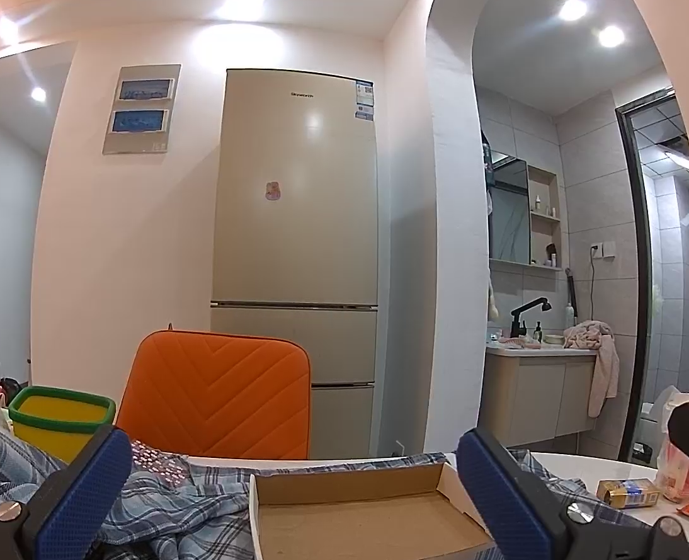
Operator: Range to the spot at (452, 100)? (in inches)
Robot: The spot at (452, 100) appears at a camera distance of 58.5 in.
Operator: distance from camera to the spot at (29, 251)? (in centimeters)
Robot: Relative to the camera, the spot at (29, 251) sits at a depth of 267.8 cm.
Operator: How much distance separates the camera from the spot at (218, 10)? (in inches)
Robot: Seen from the camera, the spot at (218, 10) lies at a depth of 63.7 in.
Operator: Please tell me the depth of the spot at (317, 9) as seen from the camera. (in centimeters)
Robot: Seen from the camera, the spot at (317, 9) lies at a depth of 167.9 cm.
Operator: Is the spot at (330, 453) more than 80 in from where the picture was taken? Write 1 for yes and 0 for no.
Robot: 0
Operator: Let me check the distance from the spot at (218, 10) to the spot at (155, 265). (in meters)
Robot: Measured point to point, the spot at (218, 10) and the spot at (155, 265) are 1.404 m apart.
